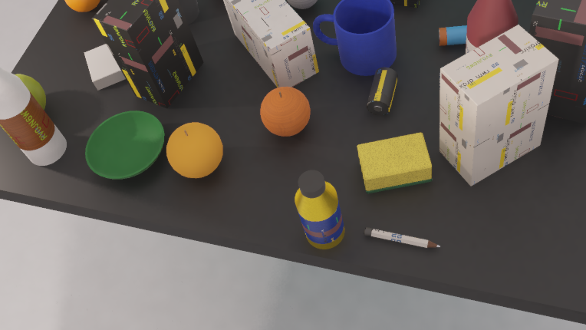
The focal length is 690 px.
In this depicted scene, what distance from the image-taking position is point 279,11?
0.981m

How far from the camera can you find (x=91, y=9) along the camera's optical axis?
118.7cm

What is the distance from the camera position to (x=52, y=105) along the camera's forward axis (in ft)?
3.573

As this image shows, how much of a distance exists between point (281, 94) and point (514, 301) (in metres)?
0.395

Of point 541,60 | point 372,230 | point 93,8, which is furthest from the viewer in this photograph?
point 93,8

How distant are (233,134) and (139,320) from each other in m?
0.750

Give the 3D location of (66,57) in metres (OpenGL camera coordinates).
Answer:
(-0.378, 0.180, -1.145)

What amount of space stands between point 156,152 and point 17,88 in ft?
0.670

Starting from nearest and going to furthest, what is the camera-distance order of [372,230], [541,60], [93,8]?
[541,60] < [372,230] < [93,8]

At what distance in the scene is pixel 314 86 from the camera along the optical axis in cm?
101.9

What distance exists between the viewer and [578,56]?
81.5cm

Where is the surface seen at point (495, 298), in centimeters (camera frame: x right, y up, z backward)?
(23.6, -15.6, -80.7)

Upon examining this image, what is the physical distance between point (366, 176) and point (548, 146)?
242mm

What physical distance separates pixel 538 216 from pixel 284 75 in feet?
1.303

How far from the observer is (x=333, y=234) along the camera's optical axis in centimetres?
84.4

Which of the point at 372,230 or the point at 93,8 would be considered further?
the point at 93,8

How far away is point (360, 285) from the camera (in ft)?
5.020

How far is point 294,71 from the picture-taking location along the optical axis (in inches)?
39.47

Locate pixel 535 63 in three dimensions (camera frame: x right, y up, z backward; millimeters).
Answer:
(267, 112, -763)

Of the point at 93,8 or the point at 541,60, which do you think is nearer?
the point at 541,60

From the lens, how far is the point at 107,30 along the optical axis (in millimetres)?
935

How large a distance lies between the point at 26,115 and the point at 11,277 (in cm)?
89.2
